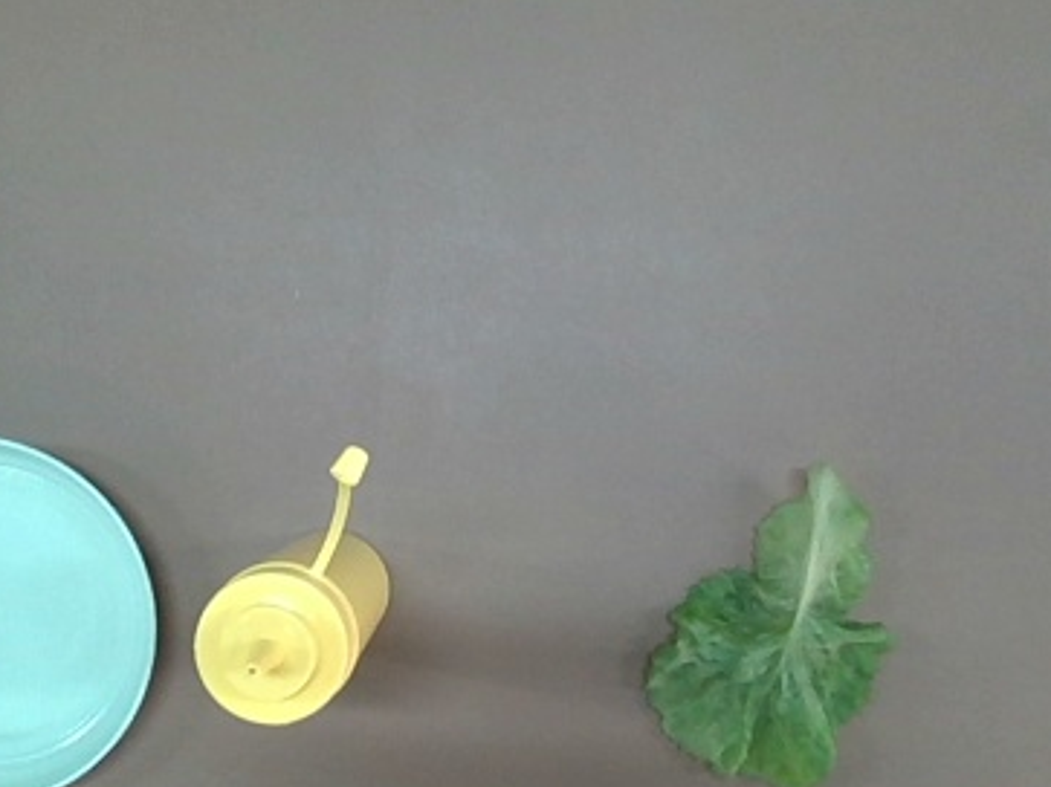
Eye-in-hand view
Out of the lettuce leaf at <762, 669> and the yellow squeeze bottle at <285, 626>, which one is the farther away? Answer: lettuce leaf
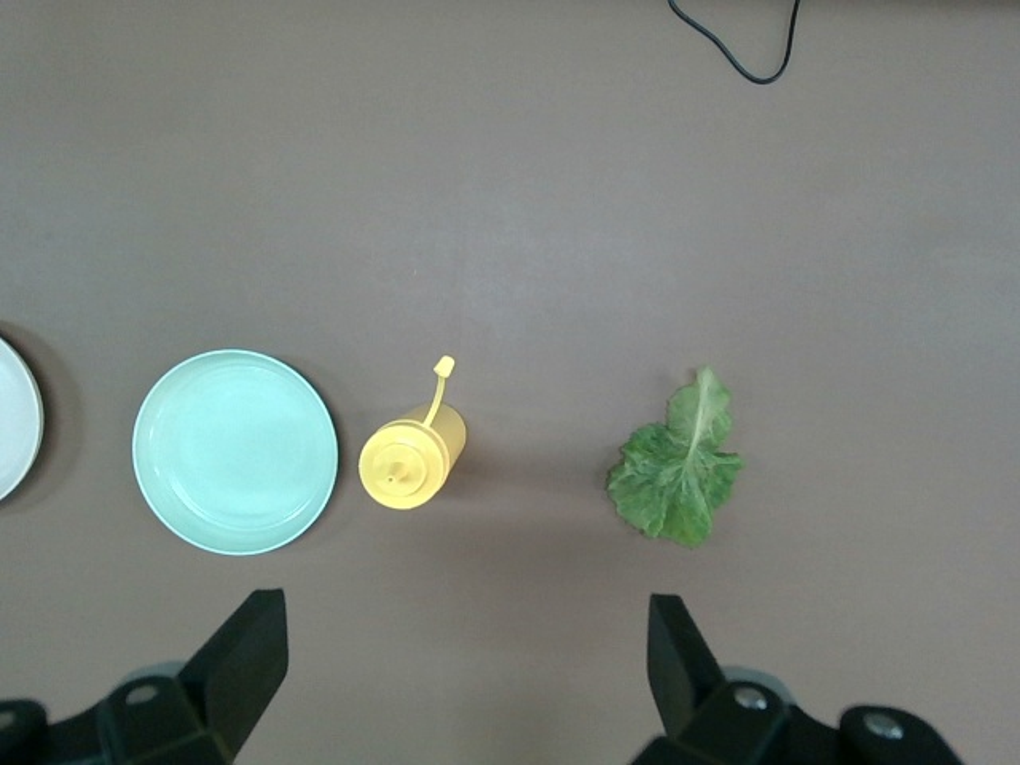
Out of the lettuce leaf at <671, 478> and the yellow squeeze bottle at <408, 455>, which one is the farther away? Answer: lettuce leaf
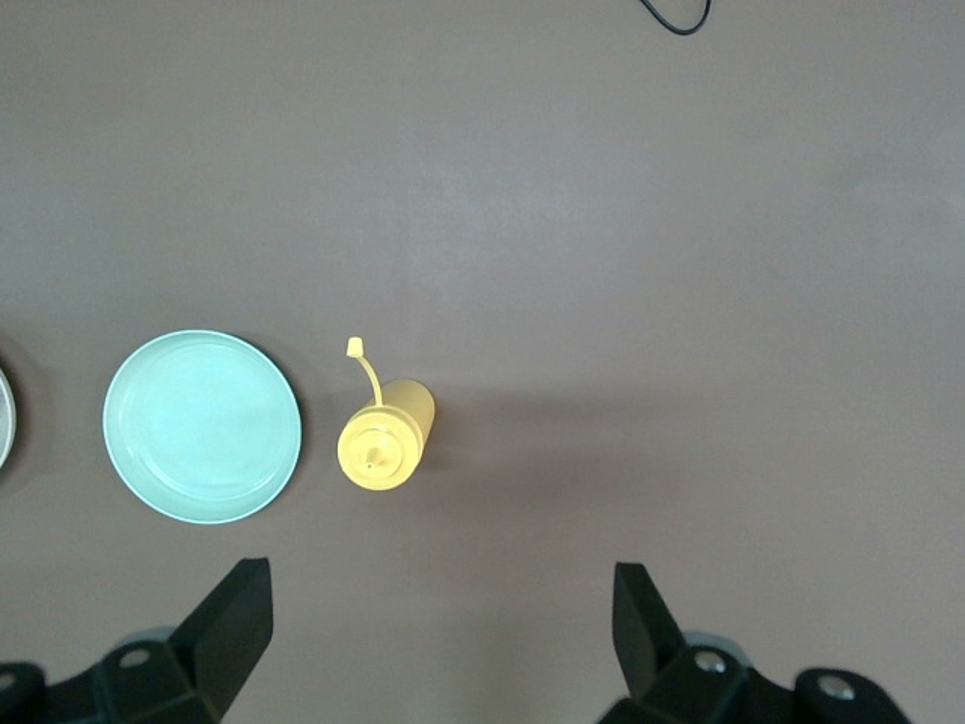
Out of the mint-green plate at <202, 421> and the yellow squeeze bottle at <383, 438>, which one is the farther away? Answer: mint-green plate
